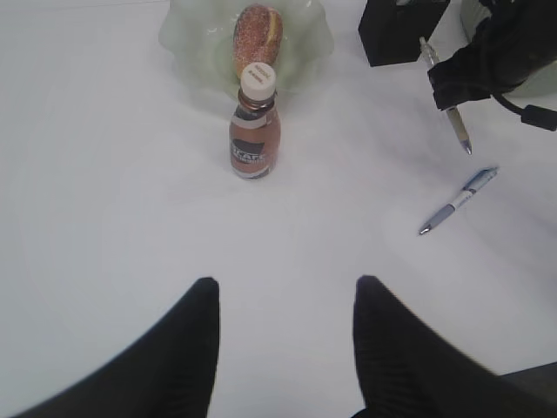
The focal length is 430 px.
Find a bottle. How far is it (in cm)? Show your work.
Pixel: (256, 124)
Edges: (231, 121), (278, 121)
Apparent size = 278 − 231 = 47 px
Physical size ≈ 4.9 cm
Depth = focal length × physical size ÷ apparent size = 430 × 4.9 ÷ 47 = 44.8 cm
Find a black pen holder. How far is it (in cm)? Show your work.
Pixel: (392, 28)
Edges: (359, 33), (432, 33)
Apparent size = 432 − 359 = 73 px
Physical size ≈ 10.1 cm
Depth = focal length × physical size ÷ apparent size = 430 × 10.1 ÷ 73 = 59.5 cm
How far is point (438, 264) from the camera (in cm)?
50.5
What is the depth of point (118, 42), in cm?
58.9
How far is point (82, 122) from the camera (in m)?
0.537
